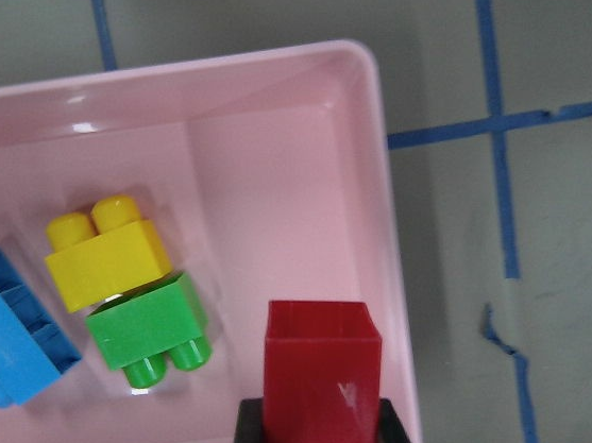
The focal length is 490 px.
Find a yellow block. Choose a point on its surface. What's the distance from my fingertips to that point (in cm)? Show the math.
Where the fingertips would meet: at (314, 429), depth ≈ 16.0 cm
Yellow block: at (92, 267), depth ≈ 29.5 cm
Forward = object depth - fingertip depth = 29.5 - 16.0 = 13.5 cm
Right of the fingertips ≈ -12.2 cm
Down from the fingertips ≈ -4.8 cm
Straight-line distance = √(forward² + right² + down²) = √(13.5² + (-12.2)² + (-4.8)²) = 18.8 cm
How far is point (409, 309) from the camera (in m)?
0.338
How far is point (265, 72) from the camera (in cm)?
24.3
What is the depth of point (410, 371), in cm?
24.7
